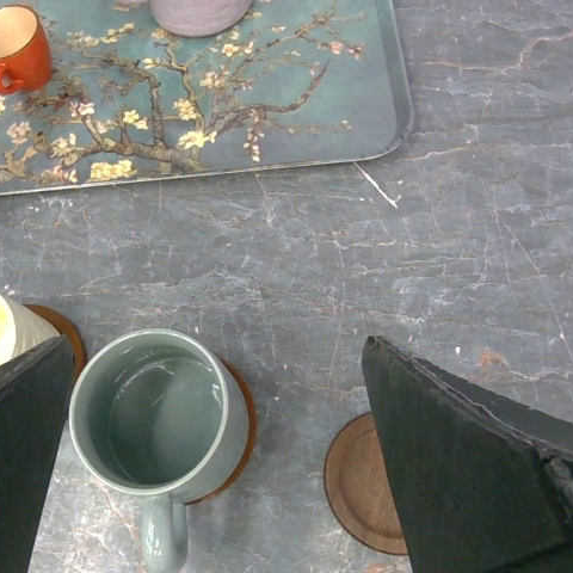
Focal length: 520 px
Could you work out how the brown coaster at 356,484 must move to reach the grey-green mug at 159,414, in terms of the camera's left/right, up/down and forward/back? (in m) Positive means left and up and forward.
[0.133, 0.038, 0.031]
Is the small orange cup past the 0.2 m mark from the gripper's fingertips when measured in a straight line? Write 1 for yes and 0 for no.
1
